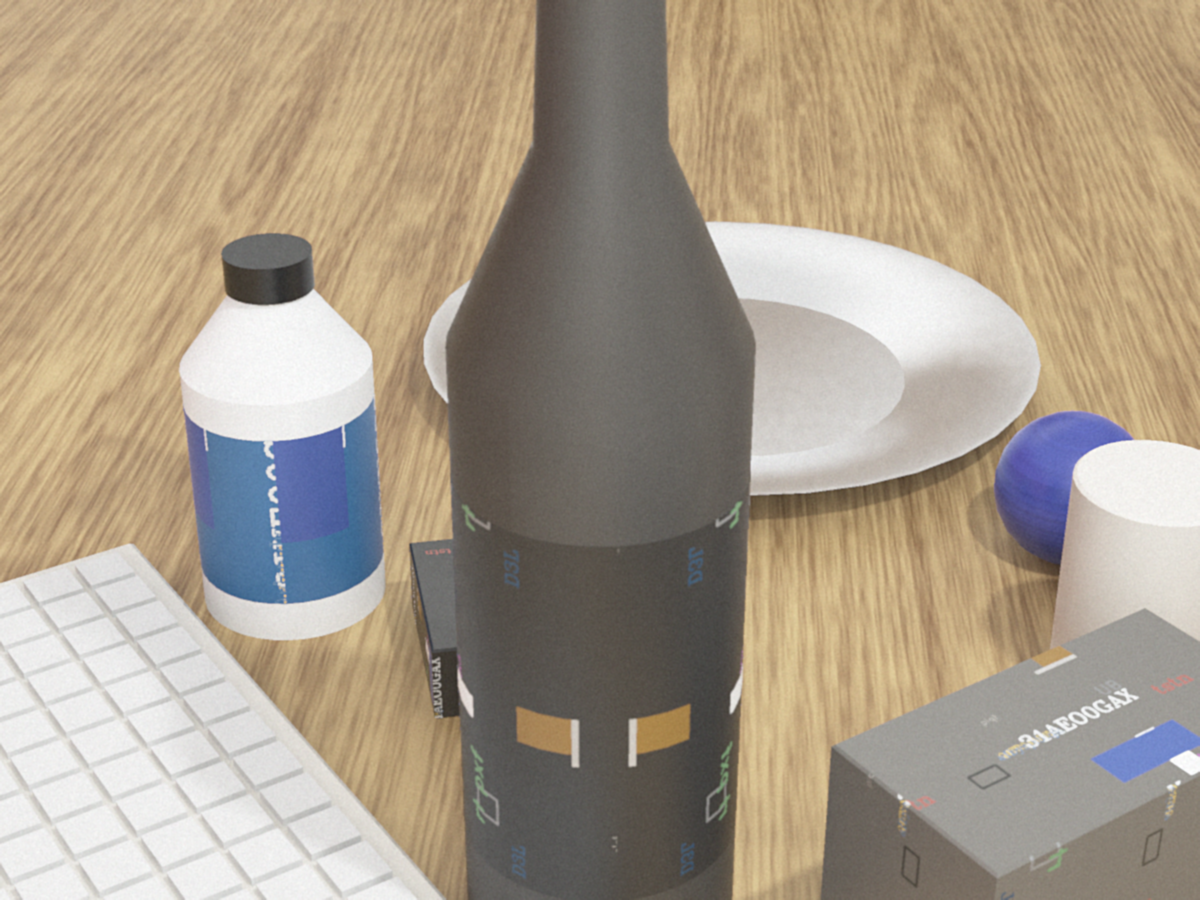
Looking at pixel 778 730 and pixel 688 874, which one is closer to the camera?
pixel 688 874

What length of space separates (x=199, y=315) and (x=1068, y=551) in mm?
457

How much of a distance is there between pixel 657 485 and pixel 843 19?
0.924 metres

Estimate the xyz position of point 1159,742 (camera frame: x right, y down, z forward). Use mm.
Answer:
(147, 77, 533)

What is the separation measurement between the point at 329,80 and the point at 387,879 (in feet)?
2.447

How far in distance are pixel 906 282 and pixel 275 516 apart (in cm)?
37.2

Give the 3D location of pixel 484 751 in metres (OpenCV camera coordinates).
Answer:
(-0.030, 0.079, 0.530)

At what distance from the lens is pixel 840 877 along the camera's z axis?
21.52 inches

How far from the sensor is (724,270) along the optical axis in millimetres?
487

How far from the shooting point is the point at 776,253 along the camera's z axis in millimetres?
972

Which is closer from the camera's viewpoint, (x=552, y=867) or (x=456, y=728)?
(x=552, y=867)

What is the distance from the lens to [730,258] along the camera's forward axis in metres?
0.971

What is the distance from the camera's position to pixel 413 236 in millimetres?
1024

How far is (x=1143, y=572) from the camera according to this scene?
2.049 feet

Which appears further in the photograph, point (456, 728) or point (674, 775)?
point (456, 728)

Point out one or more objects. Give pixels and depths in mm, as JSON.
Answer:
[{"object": "bottle", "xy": [283, 451], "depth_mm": 676}]

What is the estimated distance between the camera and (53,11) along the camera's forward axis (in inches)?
53.37

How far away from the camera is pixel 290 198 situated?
3.506ft
